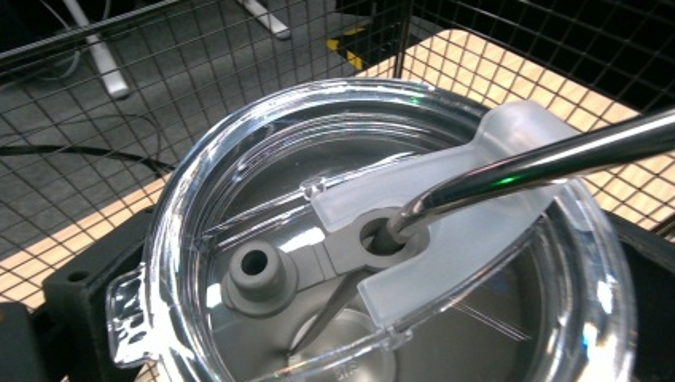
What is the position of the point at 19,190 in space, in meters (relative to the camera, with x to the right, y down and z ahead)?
(-1.037, -0.004, 1.119)

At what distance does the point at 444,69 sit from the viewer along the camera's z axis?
40.6 cm

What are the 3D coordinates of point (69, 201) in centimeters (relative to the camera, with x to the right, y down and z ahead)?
(-86.1, 3.2, 110.0)

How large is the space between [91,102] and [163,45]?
17.51 inches

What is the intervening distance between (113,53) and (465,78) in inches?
67.71

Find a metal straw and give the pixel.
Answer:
(540, 156)

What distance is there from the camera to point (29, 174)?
115.2 cm

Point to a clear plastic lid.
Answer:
[239,183]

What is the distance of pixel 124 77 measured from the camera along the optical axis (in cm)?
144.1

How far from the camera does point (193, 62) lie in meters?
1.520

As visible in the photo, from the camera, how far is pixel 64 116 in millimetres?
1326

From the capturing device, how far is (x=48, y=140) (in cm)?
125.1

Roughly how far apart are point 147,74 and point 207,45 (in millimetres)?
304

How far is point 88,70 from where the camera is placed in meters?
1.498

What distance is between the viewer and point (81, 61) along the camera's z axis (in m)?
1.531
